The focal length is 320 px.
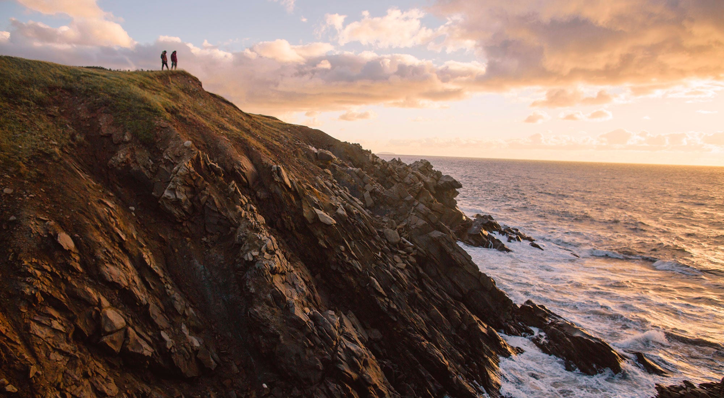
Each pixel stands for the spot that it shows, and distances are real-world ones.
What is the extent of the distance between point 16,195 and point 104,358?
7.30m

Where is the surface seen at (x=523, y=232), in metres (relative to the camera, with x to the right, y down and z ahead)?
(23.87, 4.96, 47.88)

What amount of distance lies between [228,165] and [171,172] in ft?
10.6

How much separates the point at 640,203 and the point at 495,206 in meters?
42.8

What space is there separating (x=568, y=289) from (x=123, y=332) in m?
34.2

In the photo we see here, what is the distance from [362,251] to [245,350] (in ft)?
28.1

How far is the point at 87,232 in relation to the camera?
1290cm

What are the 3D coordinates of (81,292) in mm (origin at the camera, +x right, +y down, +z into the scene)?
(-9940, 3322, 11484)

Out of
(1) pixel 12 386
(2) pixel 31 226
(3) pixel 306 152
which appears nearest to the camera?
(1) pixel 12 386

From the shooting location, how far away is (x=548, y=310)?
2533cm

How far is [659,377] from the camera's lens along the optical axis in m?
20.2

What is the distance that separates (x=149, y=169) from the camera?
17.0 m

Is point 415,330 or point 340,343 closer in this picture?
point 340,343

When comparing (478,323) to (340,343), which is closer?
(340,343)

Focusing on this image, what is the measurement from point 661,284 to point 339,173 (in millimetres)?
34727

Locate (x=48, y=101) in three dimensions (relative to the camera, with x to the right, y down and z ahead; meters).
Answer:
(-17.40, -5.40, 17.97)

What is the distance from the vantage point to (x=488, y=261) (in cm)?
3481

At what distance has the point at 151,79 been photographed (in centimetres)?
2486

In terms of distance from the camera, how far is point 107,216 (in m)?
14.1

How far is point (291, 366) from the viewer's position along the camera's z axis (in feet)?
45.8

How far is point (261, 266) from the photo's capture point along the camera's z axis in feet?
50.3

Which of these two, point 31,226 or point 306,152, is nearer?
point 31,226

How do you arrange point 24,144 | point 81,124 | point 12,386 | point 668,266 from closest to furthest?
point 12,386 → point 24,144 → point 81,124 → point 668,266
